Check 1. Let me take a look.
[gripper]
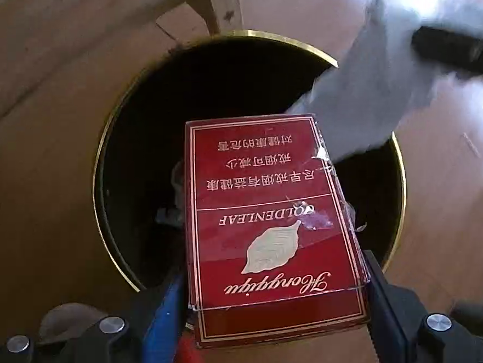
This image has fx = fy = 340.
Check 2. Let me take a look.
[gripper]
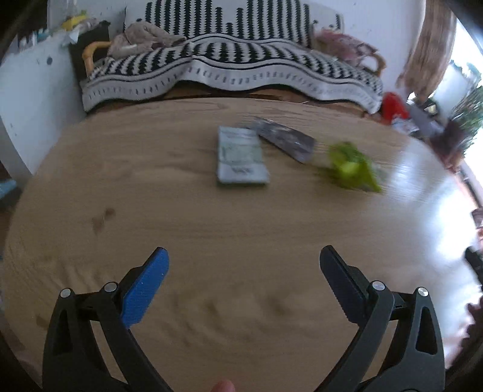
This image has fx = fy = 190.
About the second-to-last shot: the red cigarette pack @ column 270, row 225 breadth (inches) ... 2.3
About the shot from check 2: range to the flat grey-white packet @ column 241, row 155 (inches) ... 9.1
